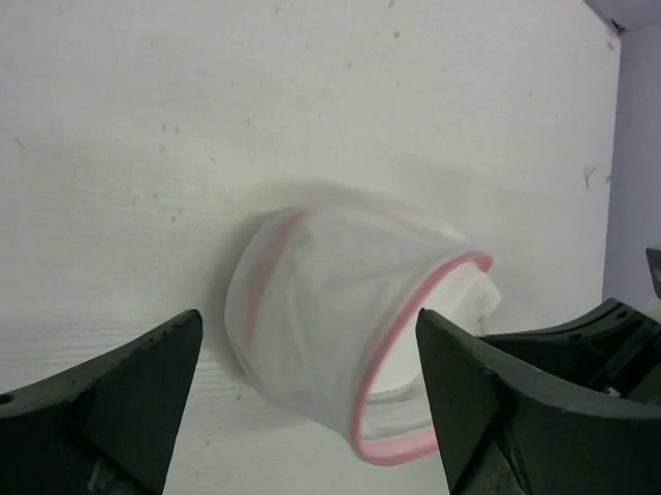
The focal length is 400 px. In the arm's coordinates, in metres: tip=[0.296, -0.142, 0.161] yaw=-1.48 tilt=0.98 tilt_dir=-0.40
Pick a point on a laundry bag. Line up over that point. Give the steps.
Laundry bag: pixel (334, 281)
Where the gripper would land: (194, 282)
Error right in the picture ~ 0.060 m
Error up in the picture ~ 0.005 m
Picture right, in the arm's axes = (cos(yaw), sin(yaw)) = (cos(-1.48), sin(-1.48)) = (0.091, -0.996)
Picture up, in the arm's axes = (-sin(yaw), cos(yaw)) = (0.996, 0.091)
Move = error right * picture right + error up * picture up = 0.060 * (0.091, -0.996) + 0.005 * (0.996, 0.091) = (0.010, -0.059) m
New position = tip + move = (0.296, -0.142) + (0.010, -0.059) = (0.306, -0.201) m
Distance to move = sqrt(0.010**2 + (-0.059)**2) = 0.060 m
Lined up before moving (within 0.02 m)? 0.060 >= 0.02, so no
